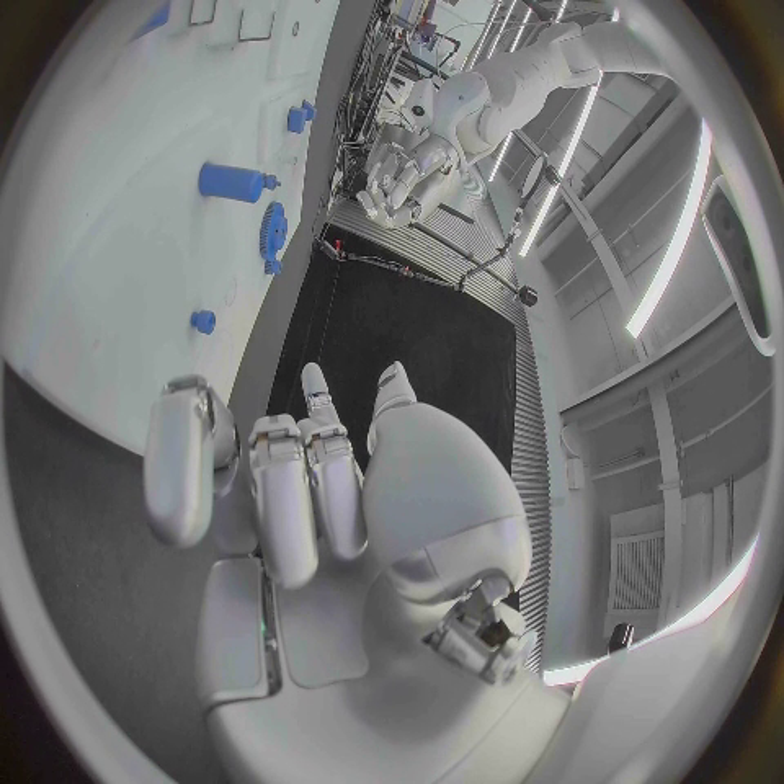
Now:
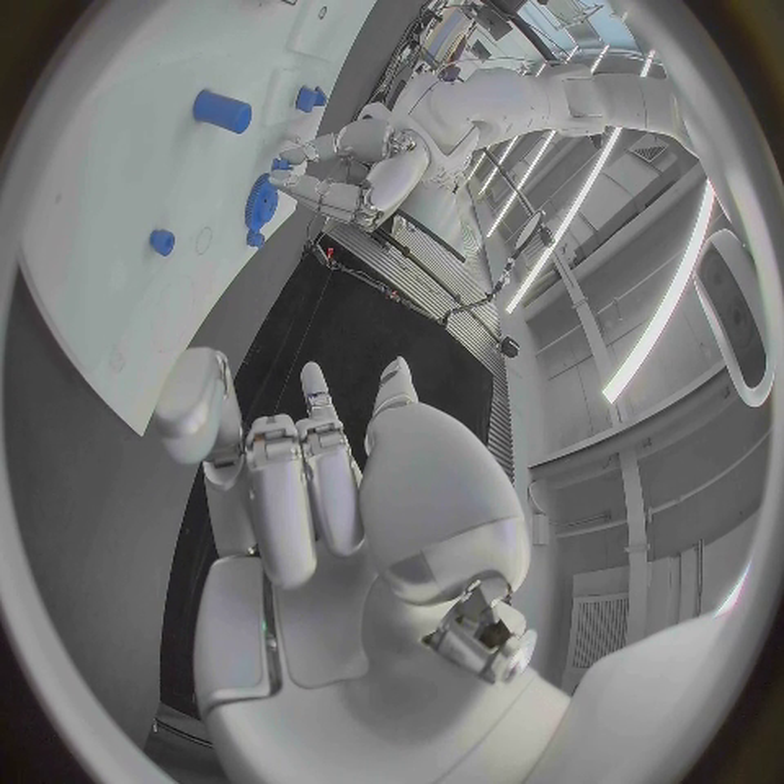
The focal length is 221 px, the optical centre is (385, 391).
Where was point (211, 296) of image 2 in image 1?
[244, 335]
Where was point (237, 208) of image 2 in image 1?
[253, 247]
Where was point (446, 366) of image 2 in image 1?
[467, 326]
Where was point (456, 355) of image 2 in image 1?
[475, 312]
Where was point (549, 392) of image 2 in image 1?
[572, 332]
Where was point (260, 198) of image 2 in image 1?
[271, 230]
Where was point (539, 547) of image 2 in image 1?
[575, 492]
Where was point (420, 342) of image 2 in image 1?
[438, 310]
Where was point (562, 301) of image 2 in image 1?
[576, 234]
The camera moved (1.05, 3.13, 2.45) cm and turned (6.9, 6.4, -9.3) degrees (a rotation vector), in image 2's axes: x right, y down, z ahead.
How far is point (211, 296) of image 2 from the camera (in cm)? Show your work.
Match in image 1: (244, 335)
Lens distortion: too large to triangulate
Estimated depth: about 20.4 cm
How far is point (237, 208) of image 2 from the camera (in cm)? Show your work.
Match in image 1: (253, 247)
Lens distortion: too large to triangulate
Estimated depth: about 17.7 cm
